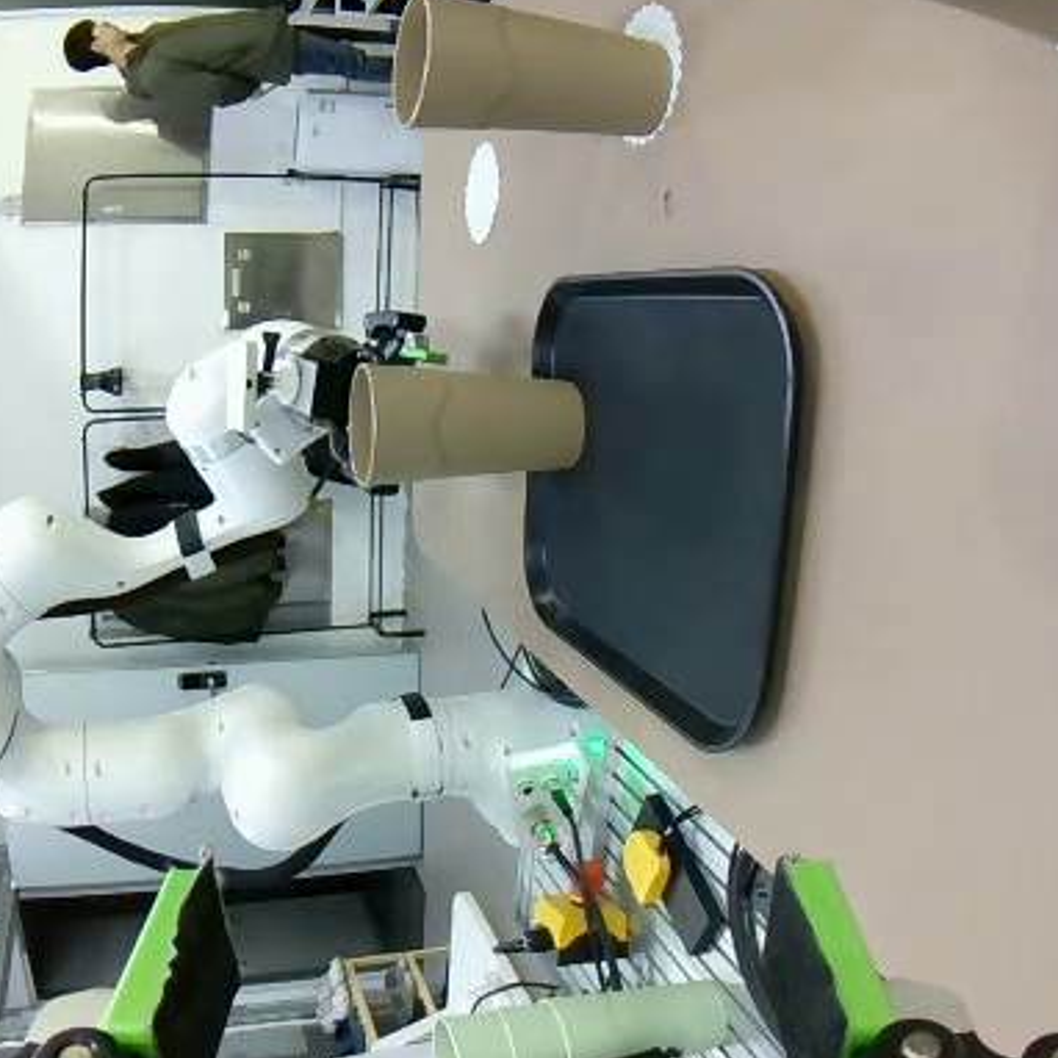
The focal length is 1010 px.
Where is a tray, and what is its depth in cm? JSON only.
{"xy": [655, 541], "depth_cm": 62.3}
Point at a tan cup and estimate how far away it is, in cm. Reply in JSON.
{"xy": [477, 67], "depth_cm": 50.3}
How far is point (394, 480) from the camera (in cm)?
68.1
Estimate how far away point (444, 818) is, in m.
4.332
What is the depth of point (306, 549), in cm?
450.0
